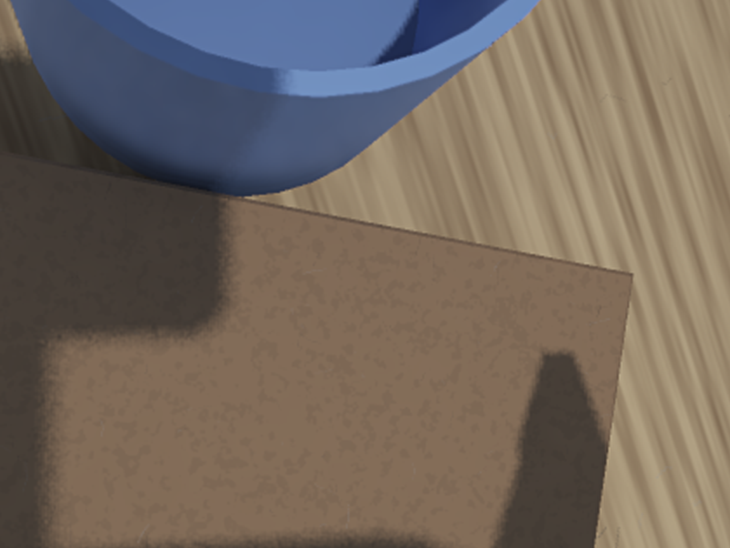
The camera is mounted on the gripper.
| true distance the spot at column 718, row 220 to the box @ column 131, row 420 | 13.9 cm. |
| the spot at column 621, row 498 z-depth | 21.1 cm. |
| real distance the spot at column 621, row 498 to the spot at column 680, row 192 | 7.0 cm. |
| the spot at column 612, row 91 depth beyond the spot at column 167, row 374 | 5.1 cm. |
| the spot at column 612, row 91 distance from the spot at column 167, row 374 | 11.8 cm. |
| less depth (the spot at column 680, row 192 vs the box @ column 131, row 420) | The box @ column 131, row 420. |
